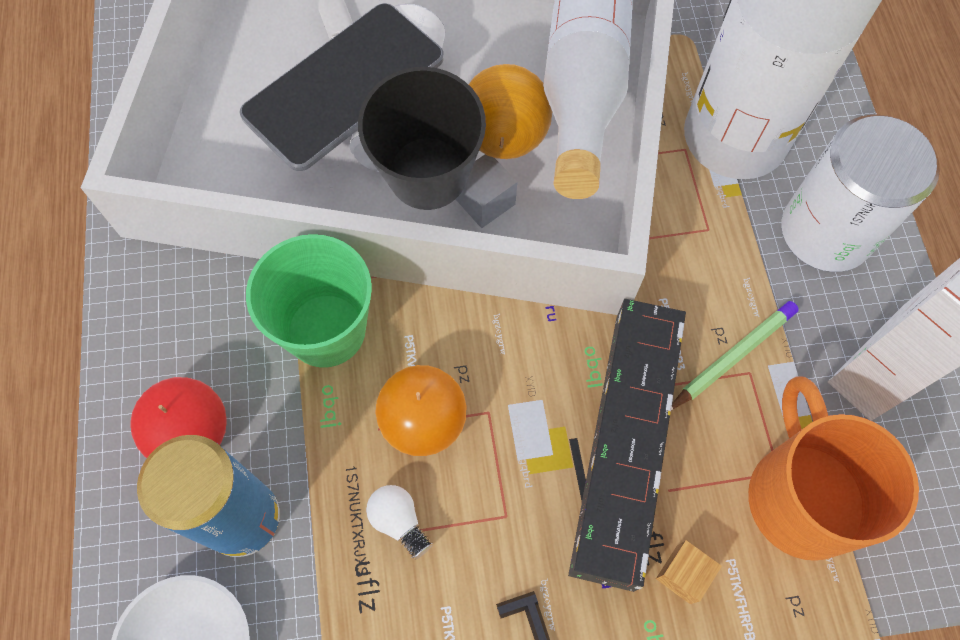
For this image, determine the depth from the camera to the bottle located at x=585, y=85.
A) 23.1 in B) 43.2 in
A) 23.1 in
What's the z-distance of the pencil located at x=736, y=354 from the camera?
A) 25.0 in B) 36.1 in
A) 25.0 in
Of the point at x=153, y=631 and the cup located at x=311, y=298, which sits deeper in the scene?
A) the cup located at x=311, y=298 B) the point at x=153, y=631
A) the cup located at x=311, y=298
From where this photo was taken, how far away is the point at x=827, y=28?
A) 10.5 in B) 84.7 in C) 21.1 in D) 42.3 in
C) 21.1 in
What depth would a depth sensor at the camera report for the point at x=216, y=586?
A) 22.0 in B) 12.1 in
A) 22.0 in
